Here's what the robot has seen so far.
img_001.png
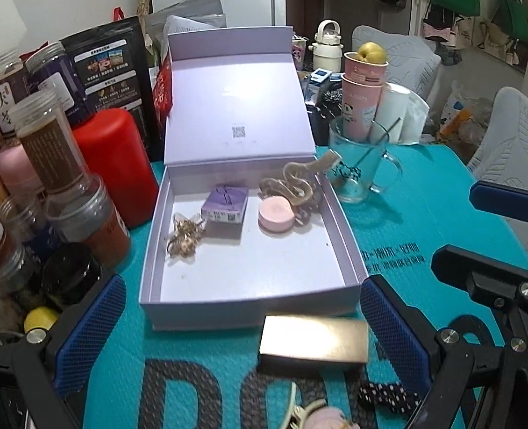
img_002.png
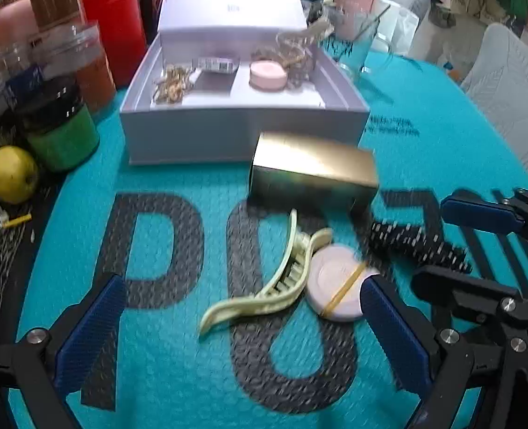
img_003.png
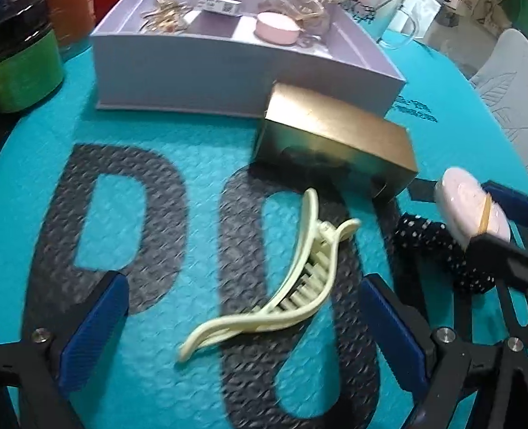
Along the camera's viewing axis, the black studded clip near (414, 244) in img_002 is 0.191 meters out.
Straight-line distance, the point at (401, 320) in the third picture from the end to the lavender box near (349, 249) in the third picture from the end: 0.233 meters.
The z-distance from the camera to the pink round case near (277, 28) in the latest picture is 0.249 meters.
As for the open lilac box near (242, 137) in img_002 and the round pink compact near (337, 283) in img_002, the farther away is the open lilac box.
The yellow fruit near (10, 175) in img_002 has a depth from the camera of 0.176 meters.
